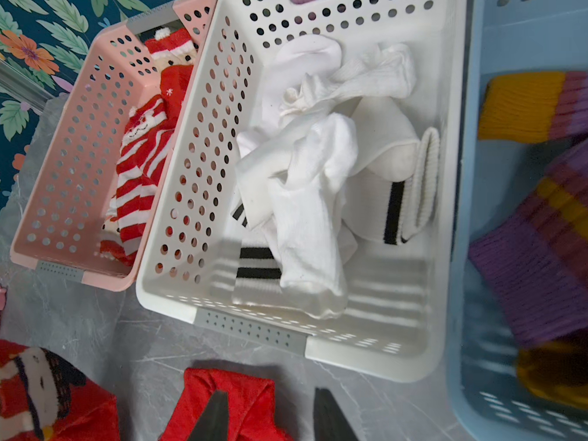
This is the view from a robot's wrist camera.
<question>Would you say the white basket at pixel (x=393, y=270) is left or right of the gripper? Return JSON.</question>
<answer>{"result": "right"}</answer>
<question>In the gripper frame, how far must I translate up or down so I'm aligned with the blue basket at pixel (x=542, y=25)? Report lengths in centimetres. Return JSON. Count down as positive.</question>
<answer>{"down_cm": -12.3}</answer>
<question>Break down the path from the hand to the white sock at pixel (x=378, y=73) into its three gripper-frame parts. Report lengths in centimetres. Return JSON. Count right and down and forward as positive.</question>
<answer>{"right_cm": 9.4, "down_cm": -9.2, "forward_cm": 21.3}</answer>
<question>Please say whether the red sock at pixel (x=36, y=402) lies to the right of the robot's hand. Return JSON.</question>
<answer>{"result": false}</answer>
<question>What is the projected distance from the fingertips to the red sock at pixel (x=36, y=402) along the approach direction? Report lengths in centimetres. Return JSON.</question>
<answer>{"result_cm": 7.5}</answer>
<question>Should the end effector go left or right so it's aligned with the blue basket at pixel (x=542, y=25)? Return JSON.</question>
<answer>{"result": "right"}</answer>
